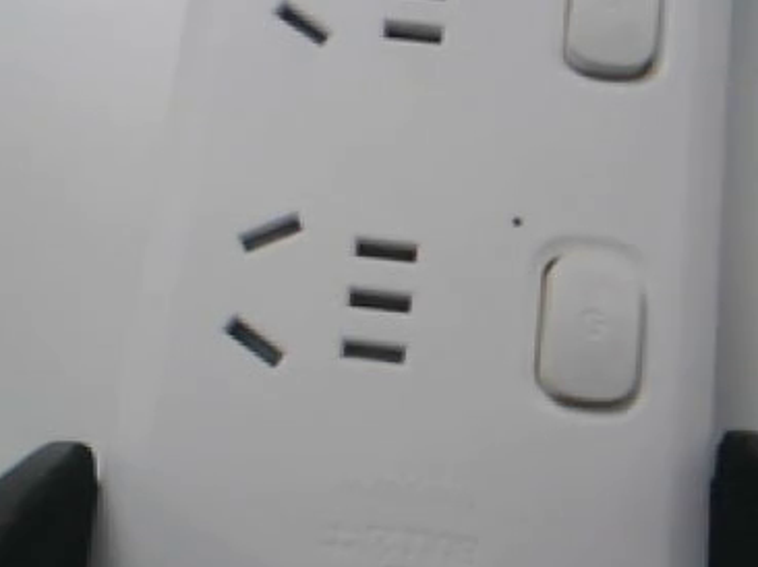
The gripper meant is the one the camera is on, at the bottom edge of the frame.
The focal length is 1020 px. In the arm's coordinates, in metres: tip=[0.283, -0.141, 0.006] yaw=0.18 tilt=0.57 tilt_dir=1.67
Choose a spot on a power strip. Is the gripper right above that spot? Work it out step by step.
Power strip: at (396, 514)
Going straight down, the gripper lands at: (406, 552)
Offset right in the image ≈ -0.001 m
Offset up in the image ≈ 0.004 m
Image right, in the arm's axes = (cos(yaw), sin(yaw)) = (cos(0.18), sin(0.18)) = (0.984, 0.179)
Image up, in the arm's axes = (-sin(yaw), cos(yaw)) = (-0.179, 0.984)
Move = offset right · image right + offset up · image up = -0.001 · (0.984, 0.179) + 0.004 · (-0.179, 0.984) = (-0.002, 0.004) m
Target = tip + move = (0.283, -0.141) + (-0.002, 0.004) = (0.281, -0.137) m
Length of the move = √((-0.002)² + 0.004²) = 0.004 m
Lined up (within 0.02 m)? 0.004 < 0.02, so yes
